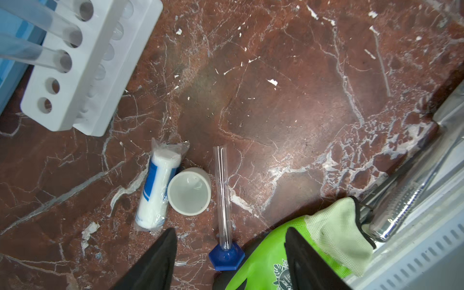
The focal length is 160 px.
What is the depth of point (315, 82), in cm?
18.2
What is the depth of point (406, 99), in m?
0.18
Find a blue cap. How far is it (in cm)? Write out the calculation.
Pixel: (226, 260)
Edge pixels: (209, 258), (245, 255)
Size in the image = √((245 - 209)² + (258 - 255)²) = 36 px
True size ≈ 4.2 cm
Depth = focal length · true size / size in the image = 160 · 4.2 / 36 = 18.7 cm
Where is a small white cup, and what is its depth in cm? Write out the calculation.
Pixel: (189, 187)
Edge pixels: (189, 168), (189, 215)
Size in the image = 215 - 168 = 47 px
True size ≈ 4.8 cm
Depth = focal length · true size / size in the image = 160 · 4.8 / 47 = 16.3 cm
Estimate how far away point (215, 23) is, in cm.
17.3
